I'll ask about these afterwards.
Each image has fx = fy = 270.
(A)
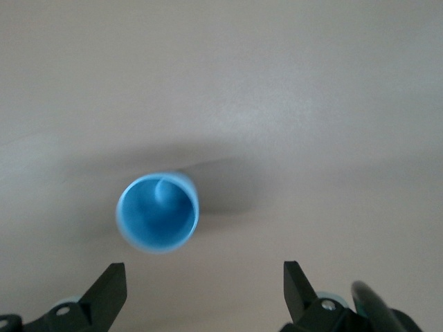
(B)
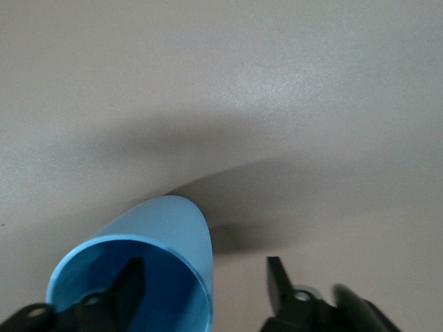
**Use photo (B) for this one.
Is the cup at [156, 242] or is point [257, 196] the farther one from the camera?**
Point [257, 196].

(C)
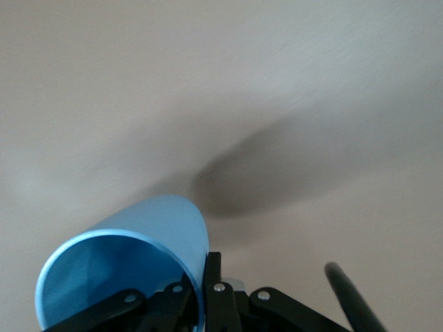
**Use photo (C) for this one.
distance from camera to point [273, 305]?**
Approximately 10.2 cm.

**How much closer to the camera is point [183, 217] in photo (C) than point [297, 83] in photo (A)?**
16.3 cm.

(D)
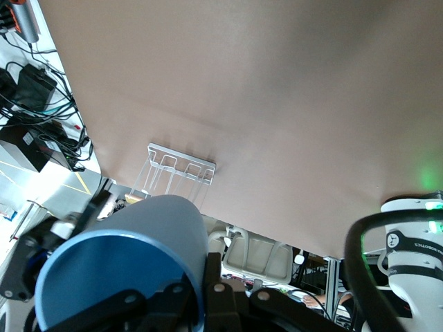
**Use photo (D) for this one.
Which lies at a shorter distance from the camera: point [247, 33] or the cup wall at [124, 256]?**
The cup wall at [124, 256].

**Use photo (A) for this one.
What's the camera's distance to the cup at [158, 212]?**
Approximately 32.8 cm.

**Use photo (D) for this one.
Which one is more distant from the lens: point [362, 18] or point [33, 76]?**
Point [33, 76].

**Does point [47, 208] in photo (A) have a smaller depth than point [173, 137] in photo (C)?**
No.

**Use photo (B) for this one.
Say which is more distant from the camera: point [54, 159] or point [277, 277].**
Point [54, 159].

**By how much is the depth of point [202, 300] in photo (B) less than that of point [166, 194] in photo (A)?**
18.3 cm.

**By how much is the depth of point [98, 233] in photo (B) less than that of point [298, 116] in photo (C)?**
6.8 cm.

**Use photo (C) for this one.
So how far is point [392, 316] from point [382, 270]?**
Approximately 4.6 cm.

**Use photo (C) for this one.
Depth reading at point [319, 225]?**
Approximately 21.7 cm.

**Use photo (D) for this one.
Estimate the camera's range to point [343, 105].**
Approximately 49.4 cm.

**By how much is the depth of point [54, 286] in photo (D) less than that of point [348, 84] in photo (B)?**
7.5 cm.

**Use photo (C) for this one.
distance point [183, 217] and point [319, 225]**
Approximately 11.7 cm.

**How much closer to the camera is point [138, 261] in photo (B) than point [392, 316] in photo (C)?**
8.1 cm.

